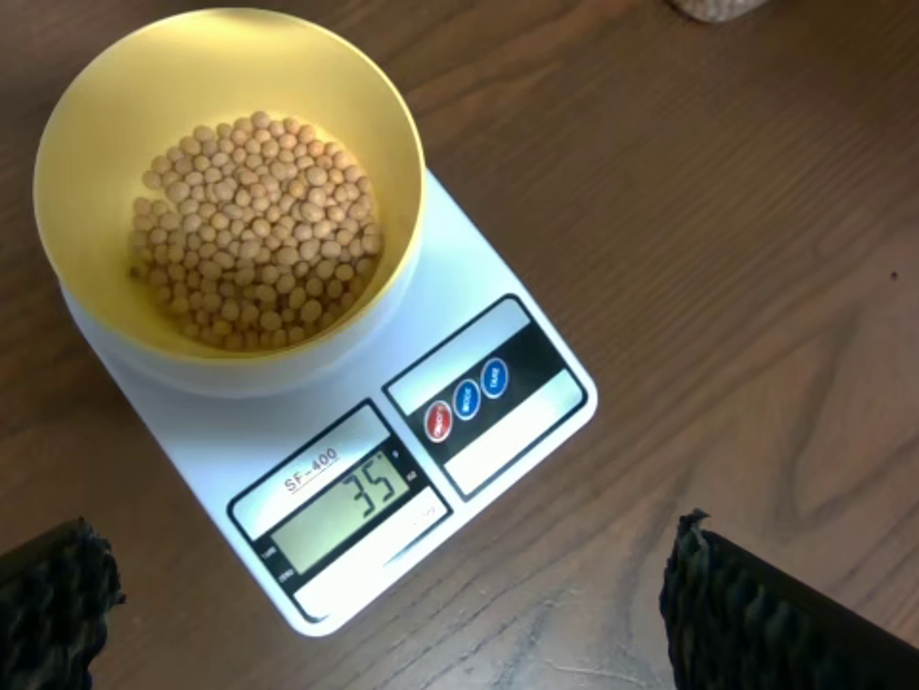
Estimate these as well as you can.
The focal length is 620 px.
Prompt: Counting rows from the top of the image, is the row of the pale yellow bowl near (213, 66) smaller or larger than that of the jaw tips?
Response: The row number is smaller for the pale yellow bowl near (213, 66).

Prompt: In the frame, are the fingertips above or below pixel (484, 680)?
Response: The fingertips appear above pixel (484, 680) in the frame.

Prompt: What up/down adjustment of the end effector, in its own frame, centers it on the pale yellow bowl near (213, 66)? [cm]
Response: It's 6.5 cm up in the gripper's frame.

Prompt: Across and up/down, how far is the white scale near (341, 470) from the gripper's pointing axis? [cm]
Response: Go 2.0 cm to the left and 7.4 cm down.

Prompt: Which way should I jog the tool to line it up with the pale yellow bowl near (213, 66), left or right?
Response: Confirmed: left.

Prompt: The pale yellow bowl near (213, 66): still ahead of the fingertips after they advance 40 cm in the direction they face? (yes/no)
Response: no

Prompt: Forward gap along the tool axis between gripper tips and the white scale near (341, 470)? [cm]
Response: Approximately 12.0 cm.

